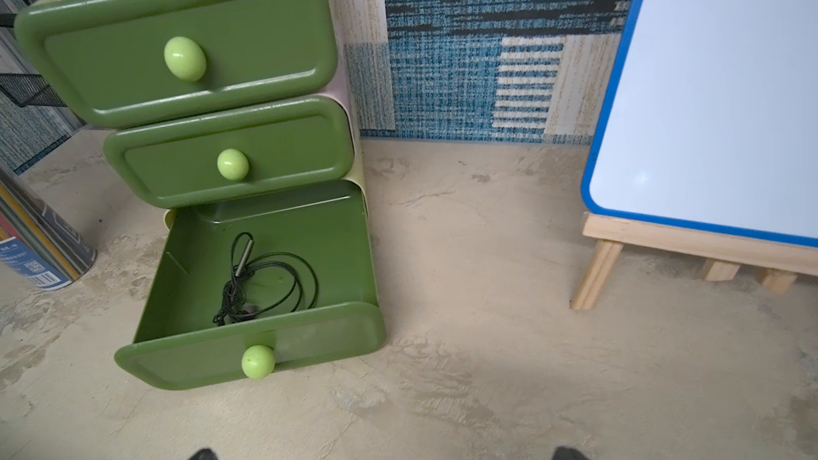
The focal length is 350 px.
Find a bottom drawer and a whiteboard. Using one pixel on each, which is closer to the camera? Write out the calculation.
Bottom drawer: at (183, 352), depth: about 25.8 cm
Whiteboard: at (738, 140), depth: about 20.8 cm
Depths: 20.8 < 25.8
Answer: whiteboard
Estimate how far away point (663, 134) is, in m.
0.220
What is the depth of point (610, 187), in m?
0.243
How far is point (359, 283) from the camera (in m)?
0.347
